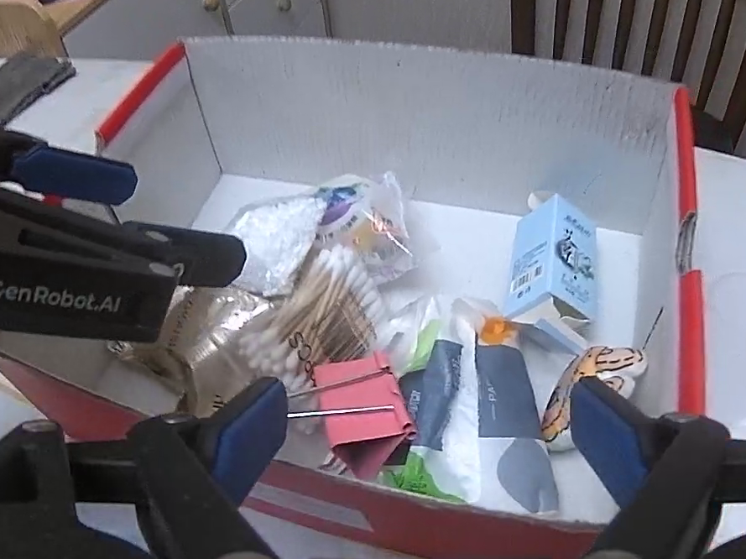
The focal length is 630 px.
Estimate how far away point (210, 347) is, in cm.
27.3
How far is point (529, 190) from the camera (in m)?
0.35
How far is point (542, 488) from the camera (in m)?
0.24
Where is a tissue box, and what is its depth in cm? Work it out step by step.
Position in the image: (554, 269)
Edge pixels: (510, 266), (596, 278)
Apparent size = √((596 − 510)² + (278 − 266)²) = 87 px
True size ≈ 4.3 cm
Depth = focal length × true size / apparent size = 630 × 4.3 / 87 = 31.1 cm
